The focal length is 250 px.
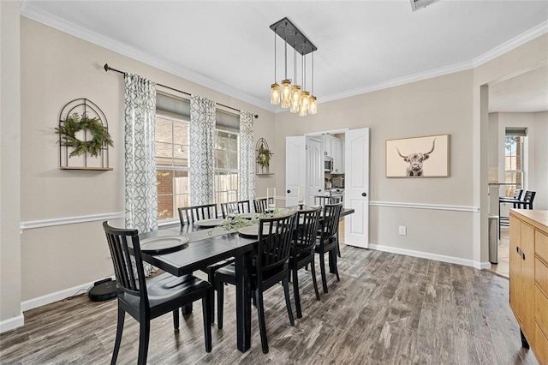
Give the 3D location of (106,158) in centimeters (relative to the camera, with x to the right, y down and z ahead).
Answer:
(-199, -29, 292)

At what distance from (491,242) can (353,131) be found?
2647 millimetres

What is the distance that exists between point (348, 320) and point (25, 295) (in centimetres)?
308

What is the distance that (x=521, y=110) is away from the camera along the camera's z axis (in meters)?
5.66

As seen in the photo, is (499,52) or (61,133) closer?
(61,133)

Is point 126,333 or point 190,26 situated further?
point 190,26

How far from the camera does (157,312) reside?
5.00 feet

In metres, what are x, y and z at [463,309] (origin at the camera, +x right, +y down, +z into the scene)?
(1.85, 1.24, 2.40)

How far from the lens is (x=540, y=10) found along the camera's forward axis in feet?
7.89

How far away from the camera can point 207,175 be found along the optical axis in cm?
395

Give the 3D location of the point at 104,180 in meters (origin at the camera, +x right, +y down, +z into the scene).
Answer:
(-2.00, -0.03, 2.91)

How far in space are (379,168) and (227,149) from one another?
9.08ft

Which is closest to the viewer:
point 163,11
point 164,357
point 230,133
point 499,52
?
point 164,357

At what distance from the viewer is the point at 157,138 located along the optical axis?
138 inches

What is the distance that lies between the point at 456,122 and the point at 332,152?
387 cm

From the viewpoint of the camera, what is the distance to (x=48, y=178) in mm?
2492

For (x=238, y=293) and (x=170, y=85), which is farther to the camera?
(x=170, y=85)

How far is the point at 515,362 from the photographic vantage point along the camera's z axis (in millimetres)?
1715

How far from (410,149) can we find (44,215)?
485 cm

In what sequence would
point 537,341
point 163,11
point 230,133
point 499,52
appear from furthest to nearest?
point 230,133 → point 499,52 → point 163,11 → point 537,341

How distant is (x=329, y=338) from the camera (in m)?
1.97

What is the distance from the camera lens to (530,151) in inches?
230

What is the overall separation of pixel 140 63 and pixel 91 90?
76cm
